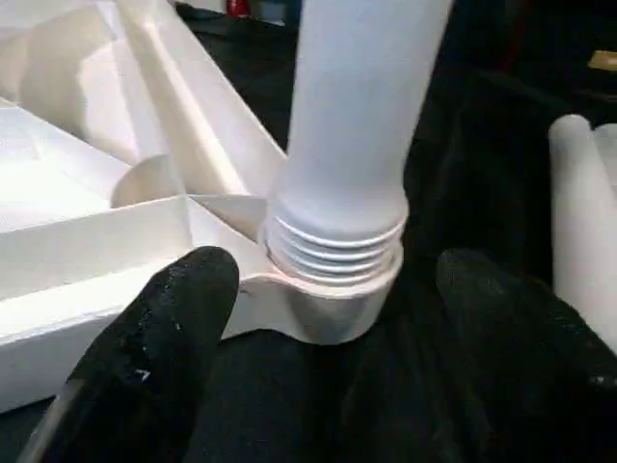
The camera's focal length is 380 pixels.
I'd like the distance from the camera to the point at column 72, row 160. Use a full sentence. The image puts the point at column 72, row 160 at a depth of 21cm.
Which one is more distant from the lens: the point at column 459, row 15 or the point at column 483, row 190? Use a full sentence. Of the pair the point at column 459, row 15 and the point at column 483, row 190, the one farther out is the point at column 459, row 15.
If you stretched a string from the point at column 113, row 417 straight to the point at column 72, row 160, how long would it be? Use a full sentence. The 3D distance between the point at column 113, row 417 and the point at column 72, row 160 comes to 19cm.
